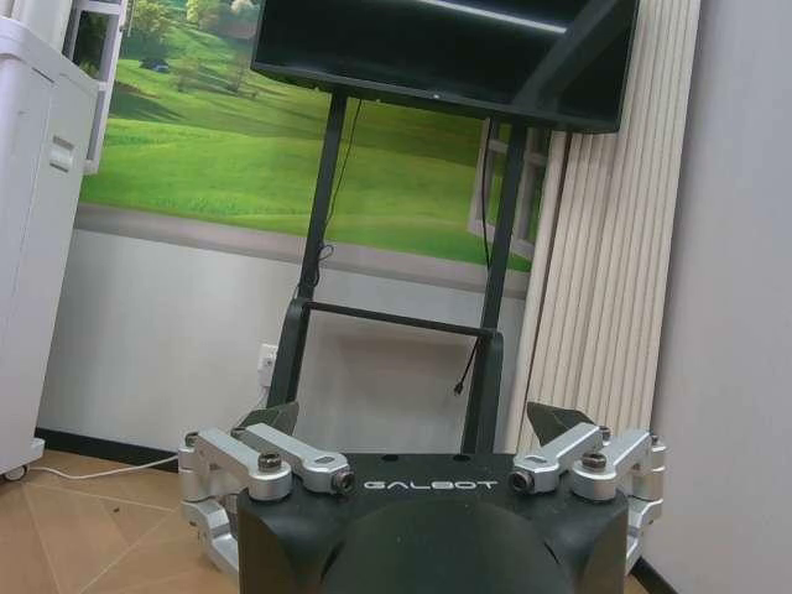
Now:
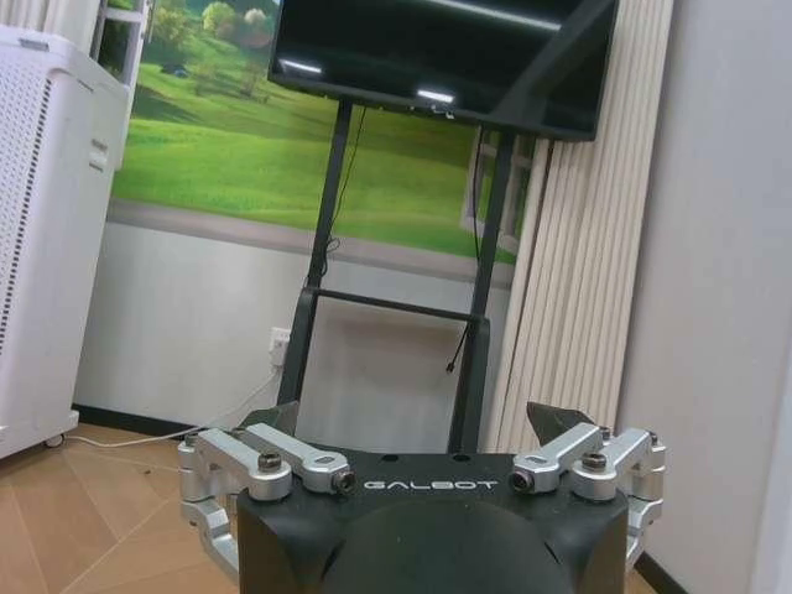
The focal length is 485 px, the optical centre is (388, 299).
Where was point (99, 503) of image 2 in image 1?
[51, 551]
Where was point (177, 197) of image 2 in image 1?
[158, 202]
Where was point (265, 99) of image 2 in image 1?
[253, 95]
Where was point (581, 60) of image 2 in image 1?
[601, 41]
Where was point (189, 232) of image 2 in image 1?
[171, 239]
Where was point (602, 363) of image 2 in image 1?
[631, 382]
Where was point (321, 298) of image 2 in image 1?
[314, 312]
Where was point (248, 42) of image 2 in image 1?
[234, 34]
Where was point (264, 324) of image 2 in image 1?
[252, 341]
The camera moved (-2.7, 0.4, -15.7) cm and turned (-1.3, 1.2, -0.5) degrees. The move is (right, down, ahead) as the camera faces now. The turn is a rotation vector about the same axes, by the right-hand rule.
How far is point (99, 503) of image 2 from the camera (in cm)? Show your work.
Match in image 1: (51, 551)
Lens distortion: small
With the camera's turn undone = (51, 551) rotated by (1.3, -1.2, 0.5) degrees = (38, 538)
Parallax in x = 38 - 99 = -61 px
Pixels from centre = 38 - 388 = -350 px
Depth = (focal length · move right - pixels from centre · move ahead) / parallax = (485 · (-2.7) - (-350) · (-15.7)) / (-61) = (-1309.5 - 5495) / (-61) = -6804.5 / (-61) = 111.5 cm
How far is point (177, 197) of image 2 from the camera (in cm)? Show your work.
Match in image 1: (158, 202)
Lens distortion: small
With the camera's turn undone = (158, 202) rotated by (1.3, -1.2, 0.5) degrees = (145, 187)
Parallax in x = 145 - 177 = -32 px
Pixels from centre = 145 - 388 = -243 px
Depth = (focal length · move right - pixels from centre · move ahead) / parallax = (485 · (-2.7) - (-243) · (-15.7)) / (-32) = (-1309.5 - 3815.1) / (-32) = -5124.6 / (-32) = 160.1 cm
